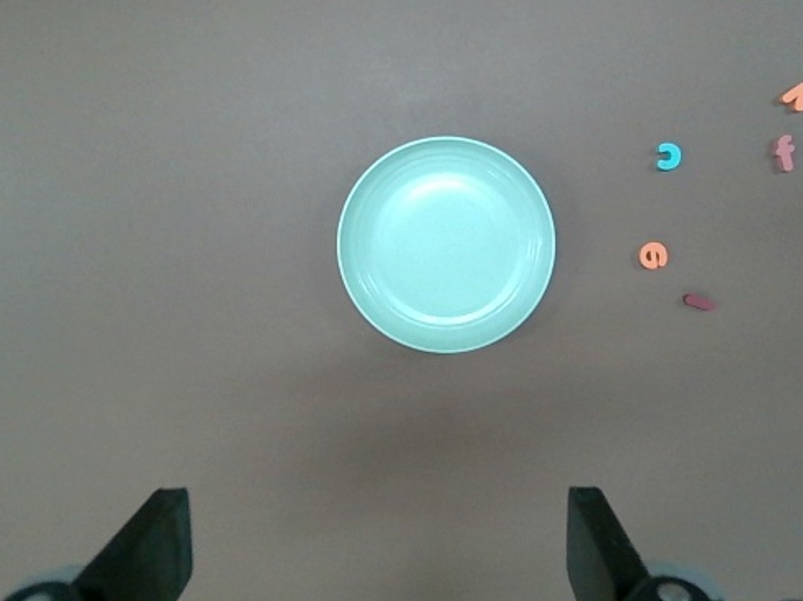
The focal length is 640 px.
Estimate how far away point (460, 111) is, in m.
0.591
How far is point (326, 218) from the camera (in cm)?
60.2
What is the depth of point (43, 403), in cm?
62.3
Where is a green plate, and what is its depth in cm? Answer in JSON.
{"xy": [446, 235], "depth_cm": 59.9}
